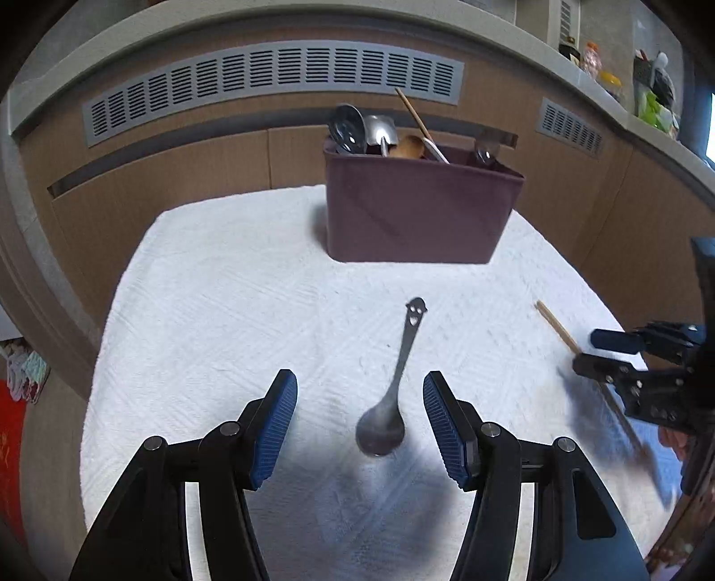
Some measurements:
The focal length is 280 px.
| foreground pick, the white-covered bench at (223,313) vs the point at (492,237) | white-covered bench at (223,313) |
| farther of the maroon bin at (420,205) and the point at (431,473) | maroon bin at (420,205) |
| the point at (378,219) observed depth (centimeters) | 23 |
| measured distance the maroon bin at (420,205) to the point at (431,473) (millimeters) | 198 |
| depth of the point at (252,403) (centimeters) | 9 |
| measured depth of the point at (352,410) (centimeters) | 16 |
